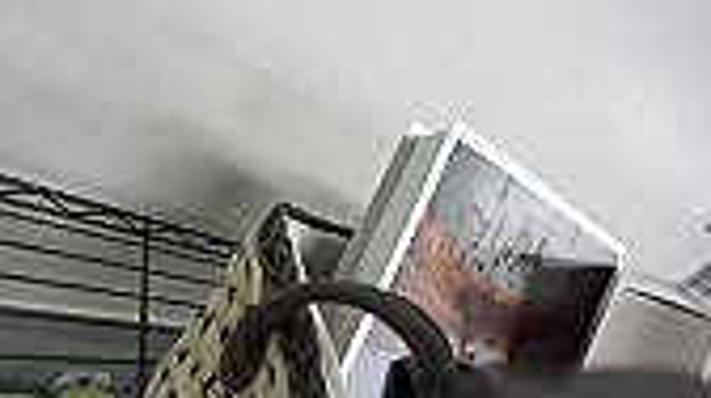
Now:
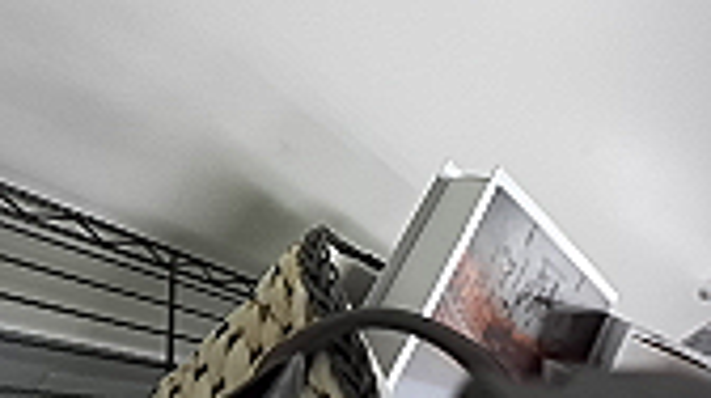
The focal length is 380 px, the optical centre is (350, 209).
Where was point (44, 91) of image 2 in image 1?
out of view
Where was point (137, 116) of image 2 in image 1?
[86, 86]
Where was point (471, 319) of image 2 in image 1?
[440, 285]
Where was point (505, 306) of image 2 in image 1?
[481, 269]
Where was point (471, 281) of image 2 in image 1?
[436, 245]
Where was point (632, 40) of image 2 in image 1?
out of view
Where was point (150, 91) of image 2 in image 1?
[95, 56]
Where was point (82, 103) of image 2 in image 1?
[22, 75]
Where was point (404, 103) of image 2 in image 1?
[381, 51]
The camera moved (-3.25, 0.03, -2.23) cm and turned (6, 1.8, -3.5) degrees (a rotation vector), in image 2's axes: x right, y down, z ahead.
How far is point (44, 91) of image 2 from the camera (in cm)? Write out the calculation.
In image 1: out of view, so can't triangulate
Estimated depth: about 30.1 cm
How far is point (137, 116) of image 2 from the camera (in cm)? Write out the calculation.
In image 1: (86, 86)
Lens distortion: small
Without the rotation = (86, 86) rotated by (-6, -1.8, 3.5) degrees = (83, 111)
Parallax in x = 83 - 137 = -54 px
Pixels from centre = 83 - 350 = -267 px
Depth = (focal length * move right - pixels from centre * move ahead) / parallax = (380 * (-3.25) - (-267) * (-2.23)) / (-54) = (-1235 - 595.41) / (-54) = -1830.41 / (-54) = 33.9 cm
